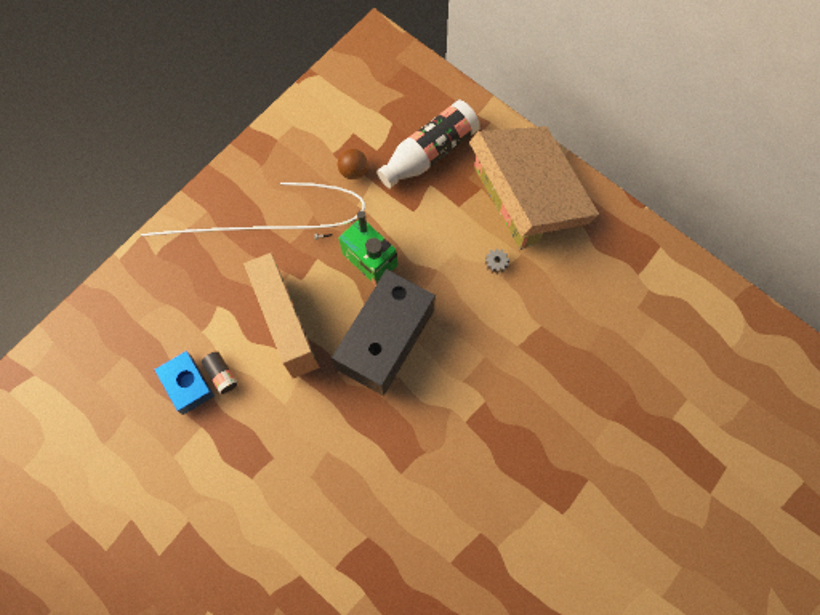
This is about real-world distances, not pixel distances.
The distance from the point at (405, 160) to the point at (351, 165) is 3 inches.
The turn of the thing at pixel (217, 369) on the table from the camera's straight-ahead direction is 31 deg.
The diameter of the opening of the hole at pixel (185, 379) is 1 inch.
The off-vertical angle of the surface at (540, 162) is 59 deg.
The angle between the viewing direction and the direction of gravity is 18 deg.
